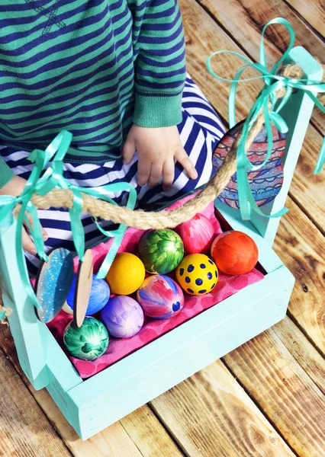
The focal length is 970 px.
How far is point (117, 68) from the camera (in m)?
1.120
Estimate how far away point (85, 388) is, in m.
1.035
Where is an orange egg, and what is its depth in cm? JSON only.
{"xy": [234, 253], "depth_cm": 109.2}
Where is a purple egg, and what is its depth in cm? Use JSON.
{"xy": [160, 297], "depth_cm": 107.1}
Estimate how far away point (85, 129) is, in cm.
114.0
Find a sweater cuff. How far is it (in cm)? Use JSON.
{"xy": [157, 110], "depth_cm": 115.6}
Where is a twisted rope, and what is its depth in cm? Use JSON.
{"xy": [172, 215], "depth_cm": 95.4}
